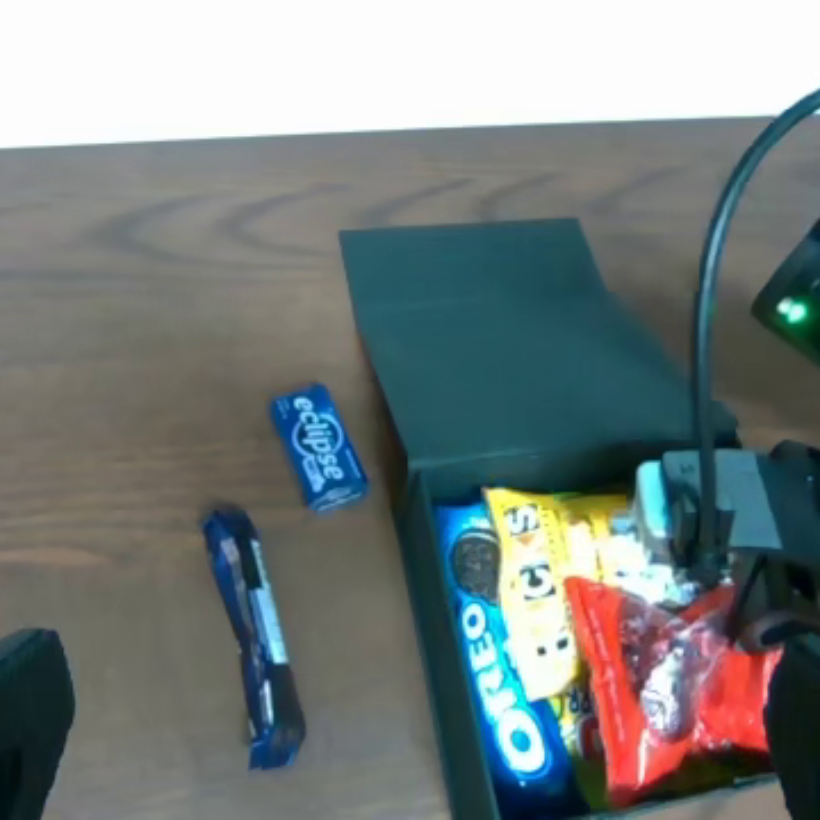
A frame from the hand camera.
The width of the gum pack near [322, 445] is 1.5 inches.
The estimate for the length of the gum pack near [322, 445] is 3.2 inches.
The estimated depth of the blue bar near [251, 663] from the camera is 15.2 inches.
